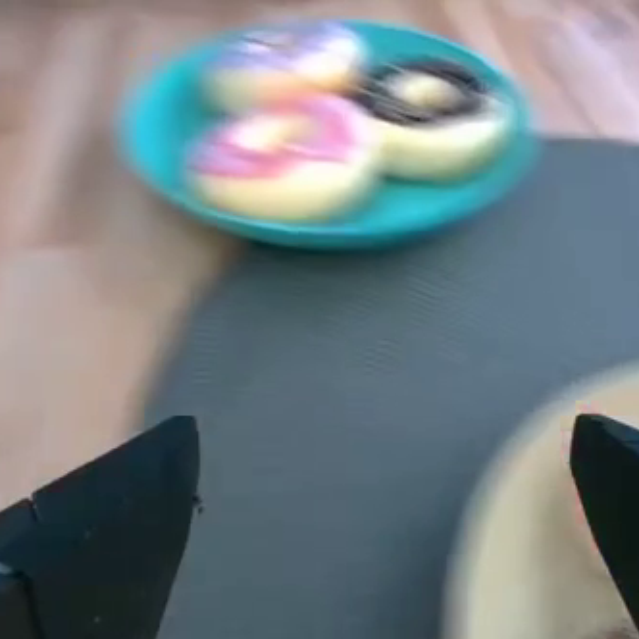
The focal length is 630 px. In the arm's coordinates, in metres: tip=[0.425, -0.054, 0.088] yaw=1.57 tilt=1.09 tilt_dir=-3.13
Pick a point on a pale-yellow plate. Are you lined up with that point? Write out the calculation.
Pale-yellow plate: pixel (528, 543)
Going straight down, the gripper lands at: (384, 629)
Gap right in the image ≈ 0.043 m
Gap up in the image ≈ 0.019 m
Image right, in the arm's axes = (cos(yaw), sin(yaw)) = (cos(1.57), sin(1.57)) = (0.001, 1.000)
Image up, in the arm's axes = (-sin(yaw), cos(yaw)) = (-1.000, 0.001)
Move = gap right * image right + gap up * image up = 0.043 * (0.001, 1.000) + 0.019 * (-1.000, 0.001) = (-0.019, 0.043) m
Goal = tip + move = (0.425, -0.054) + (-0.019, 0.043) = (0.406, -0.011) m
Length of the move = sqrt((-0.019)^2 + 0.043^2) = 0.047 m
Lined up (within 0.02 m)? 0.047 >= 0.02, so no
